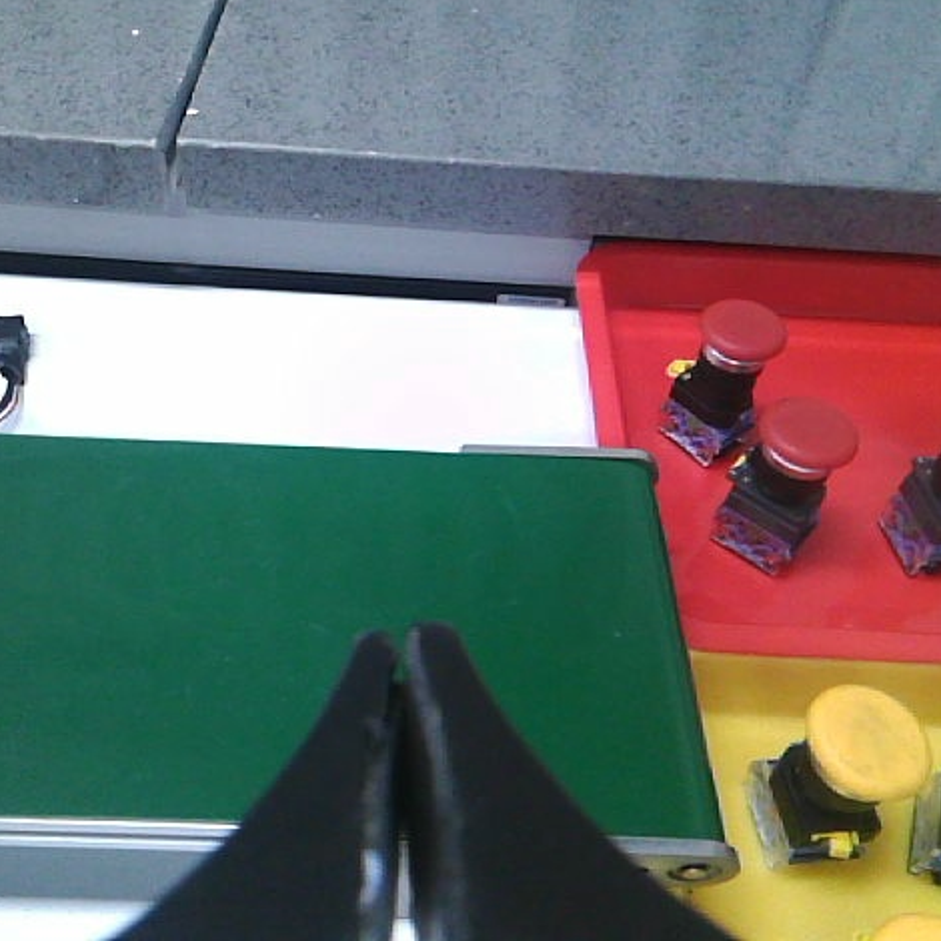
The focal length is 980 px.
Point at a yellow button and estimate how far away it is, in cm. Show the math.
Pixel: (869, 745)
Edge pixels: (809, 743), (927, 743)
Span in the image = 927 - 809 = 118 px
Real span ≈ 3.6 cm
Distance from the camera = focal length · real span / span in the image = 980 · 3.6 / 118 = 29.9 cm
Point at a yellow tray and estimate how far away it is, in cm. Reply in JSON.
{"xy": [753, 699], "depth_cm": 38.8}
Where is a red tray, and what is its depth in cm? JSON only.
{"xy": [905, 341], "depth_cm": 54.3}
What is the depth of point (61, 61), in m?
0.53
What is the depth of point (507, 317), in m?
0.55
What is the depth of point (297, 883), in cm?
6.6
